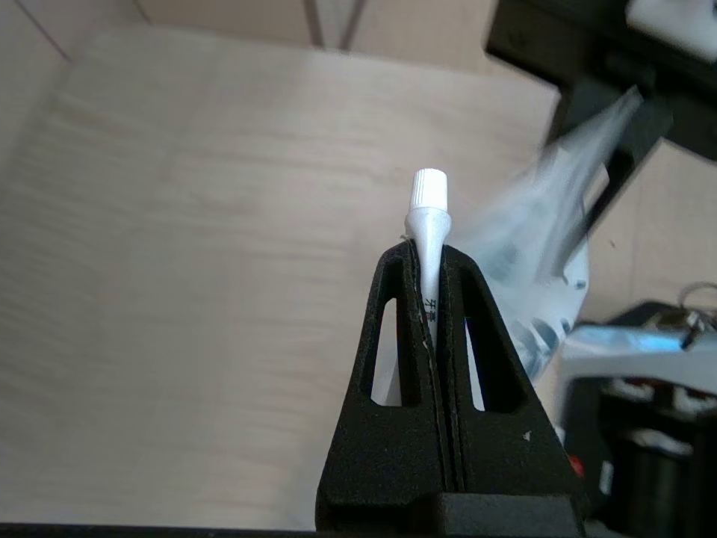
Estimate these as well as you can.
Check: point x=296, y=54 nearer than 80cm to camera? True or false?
True.
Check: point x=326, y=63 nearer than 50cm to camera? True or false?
True.
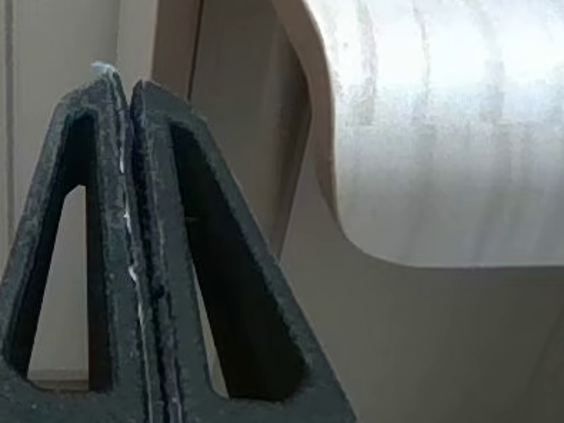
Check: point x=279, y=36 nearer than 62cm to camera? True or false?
True.
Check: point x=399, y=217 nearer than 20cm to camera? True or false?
False.
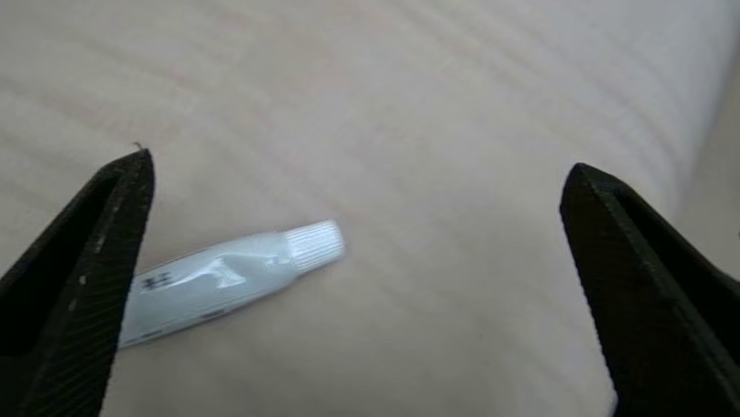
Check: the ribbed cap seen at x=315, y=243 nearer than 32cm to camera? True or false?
True.
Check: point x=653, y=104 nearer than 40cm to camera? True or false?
True.
